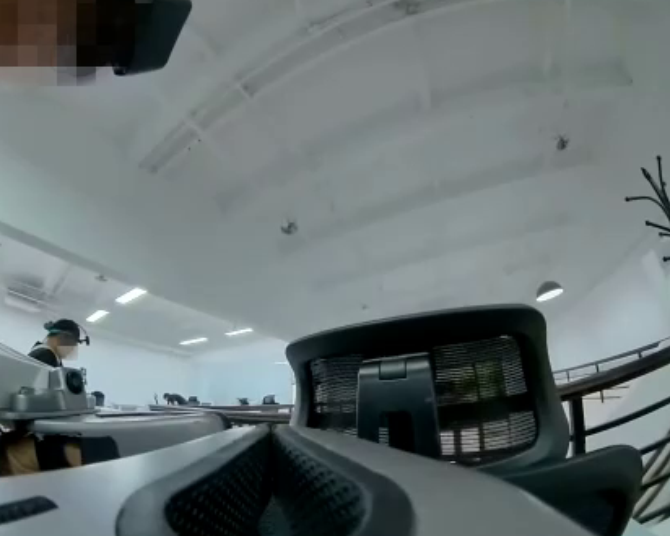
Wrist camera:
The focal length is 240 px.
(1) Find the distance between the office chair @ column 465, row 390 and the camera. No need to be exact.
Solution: 0.2 metres.
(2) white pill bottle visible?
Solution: No.
